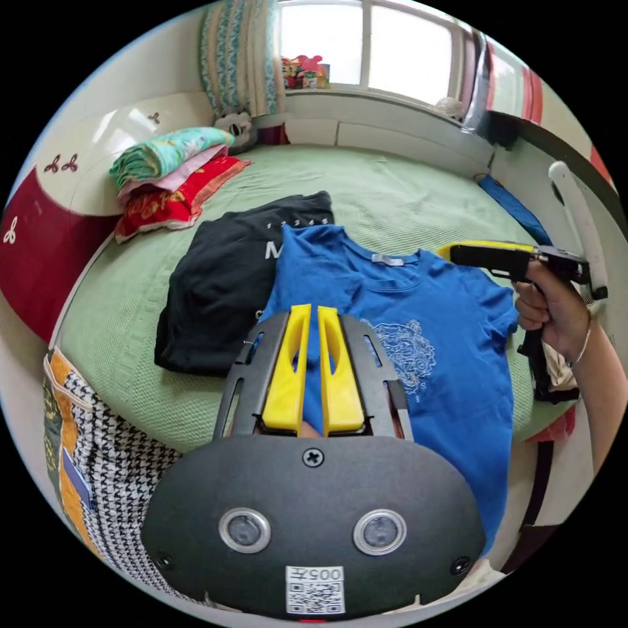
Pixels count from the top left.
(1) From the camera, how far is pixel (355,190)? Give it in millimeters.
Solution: 521 mm.
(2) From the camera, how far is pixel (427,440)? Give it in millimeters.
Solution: 194 mm.
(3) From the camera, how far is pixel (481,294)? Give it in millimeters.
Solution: 308 mm.
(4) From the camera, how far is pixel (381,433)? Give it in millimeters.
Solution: 58 mm.
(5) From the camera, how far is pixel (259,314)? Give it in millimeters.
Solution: 257 mm.
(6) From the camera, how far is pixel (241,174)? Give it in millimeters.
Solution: 650 mm.
